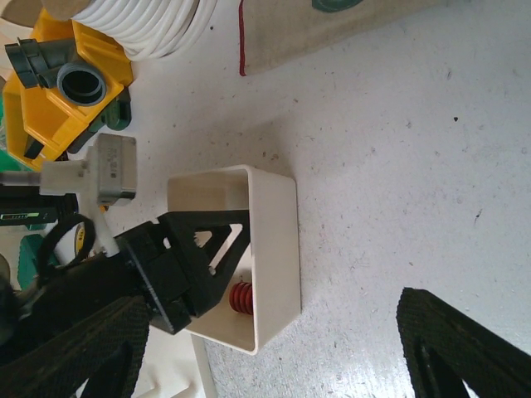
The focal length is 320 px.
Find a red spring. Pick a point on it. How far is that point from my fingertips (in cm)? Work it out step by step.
Where the fingertips would meet: pixel (266, 308), depth ≈ 9.6 cm
Red spring: pixel (241, 300), depth ≈ 29.4 cm
Ahead = object depth − fingertip depth = 29.4 − 9.6 = 19.8 cm
Right of the fingertips ≈ -2.1 cm
Down from the fingertips ≈ 6.1 cm
Distance = √(ahead² + right² + down²) = √(19.8² + (-2.1)² + 6.1²) = 20.8 cm
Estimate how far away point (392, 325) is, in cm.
24.5
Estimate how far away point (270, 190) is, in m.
0.253
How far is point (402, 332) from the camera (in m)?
0.091
